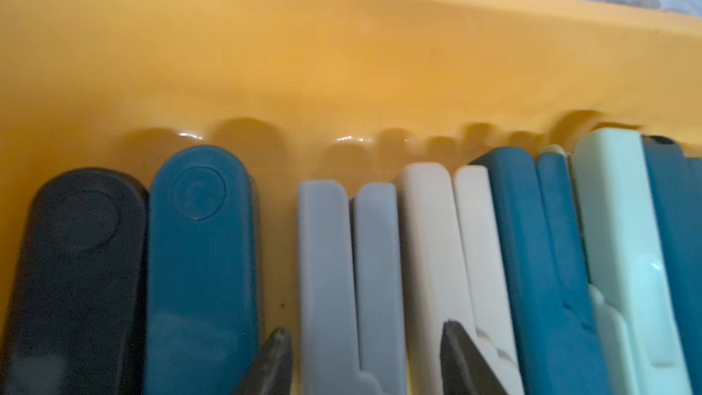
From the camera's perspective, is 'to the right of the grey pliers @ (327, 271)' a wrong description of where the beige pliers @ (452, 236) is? No.
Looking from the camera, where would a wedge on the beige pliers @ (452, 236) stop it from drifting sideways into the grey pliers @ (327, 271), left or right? Left.
